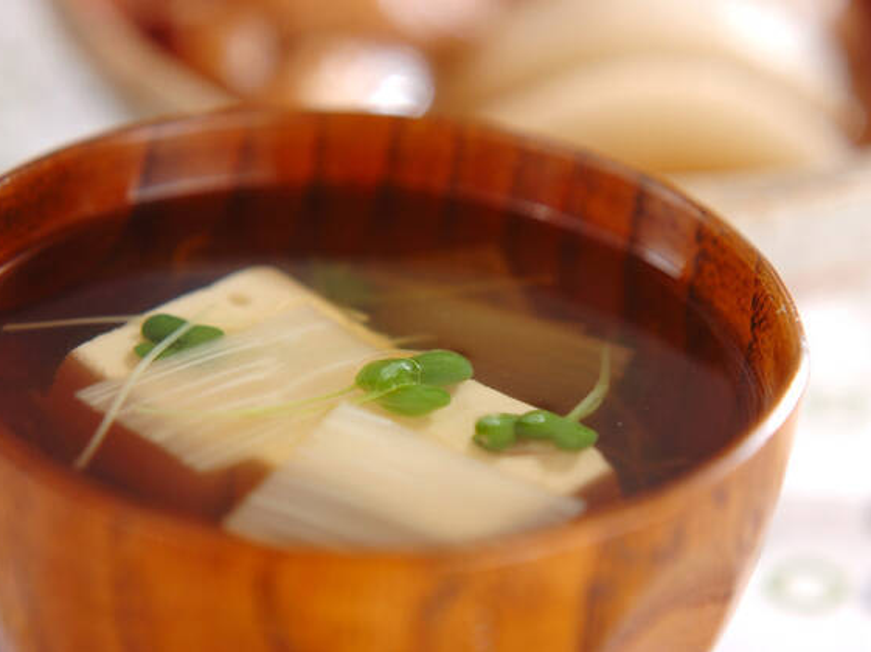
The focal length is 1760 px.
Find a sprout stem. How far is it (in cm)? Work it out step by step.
Location: (124, 395)
Endpoints: (75, 466), (187, 320)
Span in pixels = √((187 - 75)² + (466 - 320)²) = 184 px
Real span ≈ 2.4 cm
Depth = focal length × real span / span in pixels = 1760 × 2.4 / 184 = 23.0 cm
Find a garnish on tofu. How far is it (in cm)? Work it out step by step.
Location: (166, 328)
Endpoints: (142, 336), (222, 331)
Span in pixels = √((222 - 142)² + (336 - 331)²) = 80 px
Real span ≈ 1.2 cm
Depth = focal length × real span / span in pixels = 1760 × 1.2 / 80 = 26.4 cm
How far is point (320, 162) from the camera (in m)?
0.297
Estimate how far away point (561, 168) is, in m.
0.285
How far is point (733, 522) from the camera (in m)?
0.215
